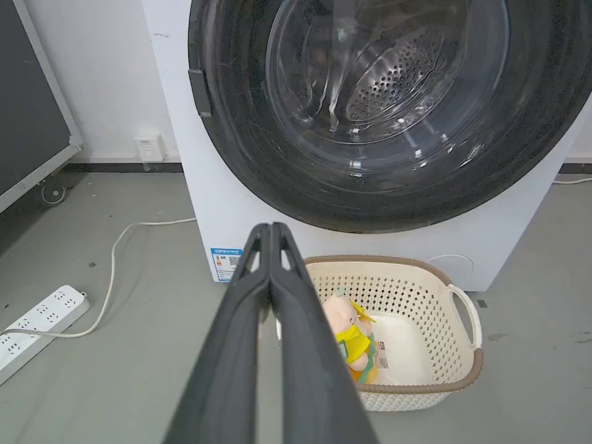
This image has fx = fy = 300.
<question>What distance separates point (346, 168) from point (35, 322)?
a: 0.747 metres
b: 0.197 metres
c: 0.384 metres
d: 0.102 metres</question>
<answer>a</answer>
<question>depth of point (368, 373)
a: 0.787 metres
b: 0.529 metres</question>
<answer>b</answer>
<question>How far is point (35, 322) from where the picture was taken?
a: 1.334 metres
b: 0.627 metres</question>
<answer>b</answer>
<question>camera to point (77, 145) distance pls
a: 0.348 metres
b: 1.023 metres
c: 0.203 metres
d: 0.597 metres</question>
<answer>b</answer>
